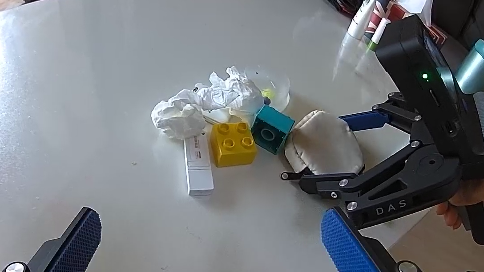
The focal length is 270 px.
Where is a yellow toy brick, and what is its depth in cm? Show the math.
Position in the image: (234, 147)
Endpoints: (231, 123), (235, 164)
Size in pixels = sqrt((235 - 231)^2 + (164 - 123)^2) = 41 px
Physical size ≈ 3.5 cm
Depth = focal length * physical size / size in pixels = 270 * 3.5 / 41 = 23.0 cm
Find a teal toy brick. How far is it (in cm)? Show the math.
Position in the image: (271, 129)
Endpoints: (261, 146), (279, 112)
Size in pixels = sqrt((279 - 261)^2 + (146 - 112)^2) = 38 px
Physical size ≈ 3.5 cm
Depth = focal length * physical size / size in pixels = 270 * 3.5 / 38 = 24.9 cm
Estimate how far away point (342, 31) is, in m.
0.447
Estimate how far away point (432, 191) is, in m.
0.122
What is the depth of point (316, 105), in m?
0.298
